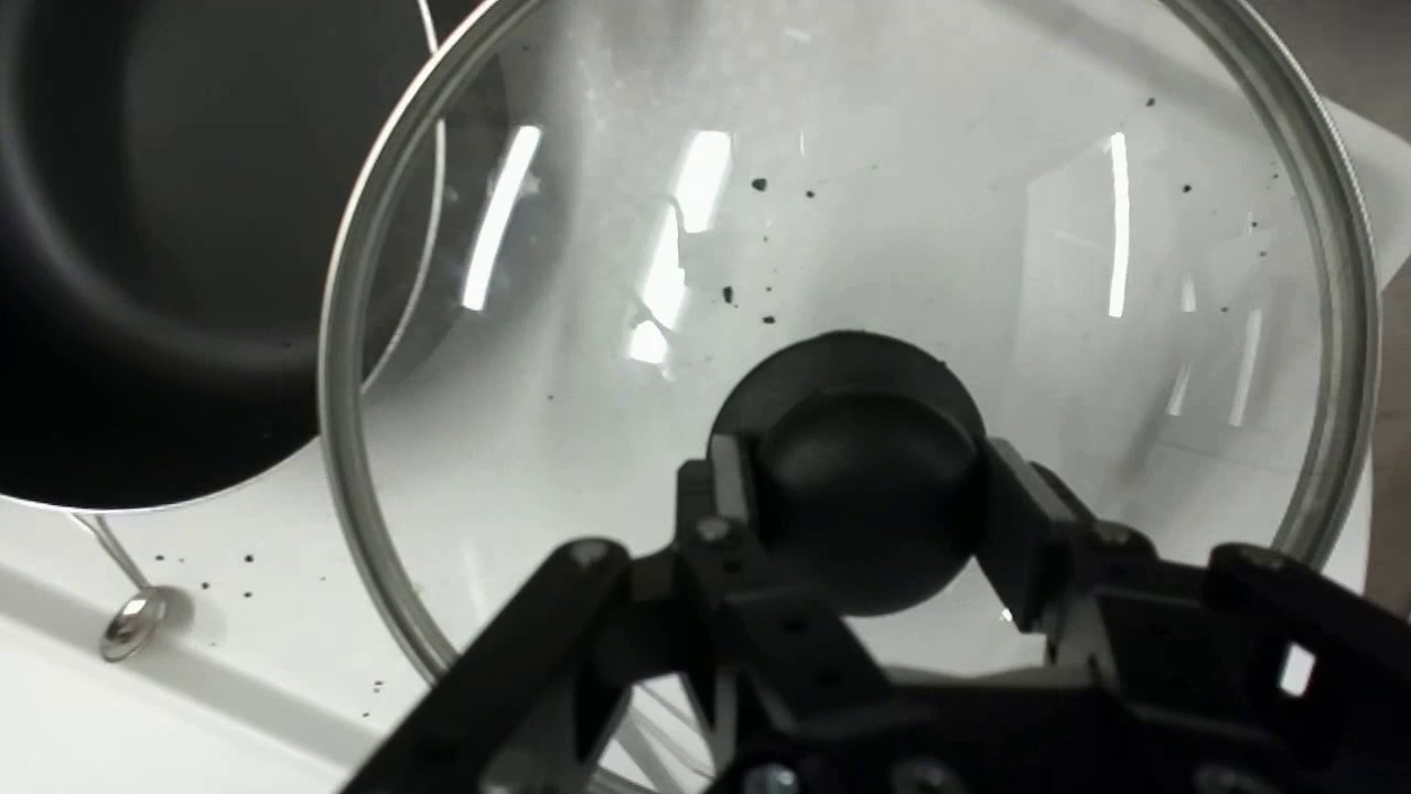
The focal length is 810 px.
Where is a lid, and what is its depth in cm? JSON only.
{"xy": [1021, 183], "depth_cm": 31.9}
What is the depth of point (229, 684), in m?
0.409
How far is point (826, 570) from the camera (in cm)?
14.9
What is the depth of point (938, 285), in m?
0.333
